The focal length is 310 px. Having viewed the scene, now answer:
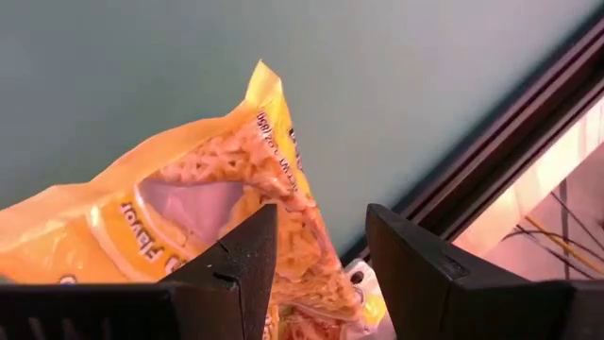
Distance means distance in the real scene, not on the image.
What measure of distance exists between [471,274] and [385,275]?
3.4 centimetres

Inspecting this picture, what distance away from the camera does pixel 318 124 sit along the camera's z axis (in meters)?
0.15

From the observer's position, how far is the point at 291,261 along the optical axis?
0.398 ft

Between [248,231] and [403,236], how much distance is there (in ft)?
0.14

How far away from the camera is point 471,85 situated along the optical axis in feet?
0.63

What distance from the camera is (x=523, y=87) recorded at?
0.703 feet

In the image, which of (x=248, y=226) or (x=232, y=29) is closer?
(x=248, y=226)

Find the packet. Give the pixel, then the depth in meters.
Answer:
[189,212], 0.105 meters

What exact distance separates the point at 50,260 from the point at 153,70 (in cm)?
7.0

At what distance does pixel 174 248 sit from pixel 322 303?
7.3cm

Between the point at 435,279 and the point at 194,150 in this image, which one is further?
the point at 194,150

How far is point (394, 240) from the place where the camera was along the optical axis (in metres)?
0.09

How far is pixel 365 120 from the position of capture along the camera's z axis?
167 millimetres

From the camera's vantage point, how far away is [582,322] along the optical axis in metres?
0.04

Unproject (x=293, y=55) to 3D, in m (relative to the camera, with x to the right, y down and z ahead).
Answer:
(-0.004, -0.051, 0.135)

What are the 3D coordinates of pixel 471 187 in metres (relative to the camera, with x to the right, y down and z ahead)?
(0.125, 0.011, 0.225)

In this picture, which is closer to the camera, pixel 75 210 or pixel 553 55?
pixel 75 210

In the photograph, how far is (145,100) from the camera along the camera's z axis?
11.7cm
